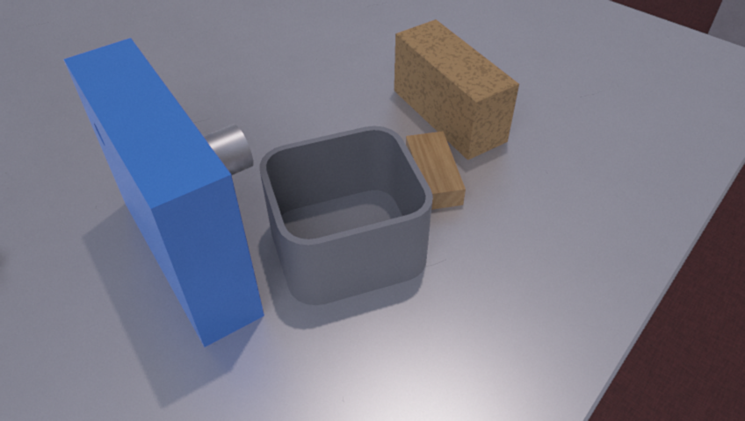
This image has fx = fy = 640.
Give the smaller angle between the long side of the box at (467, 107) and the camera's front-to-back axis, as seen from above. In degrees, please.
32°
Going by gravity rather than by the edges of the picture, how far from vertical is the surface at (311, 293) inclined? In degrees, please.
0°
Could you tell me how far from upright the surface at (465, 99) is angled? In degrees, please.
1°
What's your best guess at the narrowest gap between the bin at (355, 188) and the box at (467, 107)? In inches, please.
3 in
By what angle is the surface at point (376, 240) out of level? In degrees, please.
90°
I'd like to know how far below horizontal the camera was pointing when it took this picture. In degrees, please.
48°
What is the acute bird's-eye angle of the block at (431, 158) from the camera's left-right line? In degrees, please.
80°
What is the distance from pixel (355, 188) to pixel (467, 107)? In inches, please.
4 in
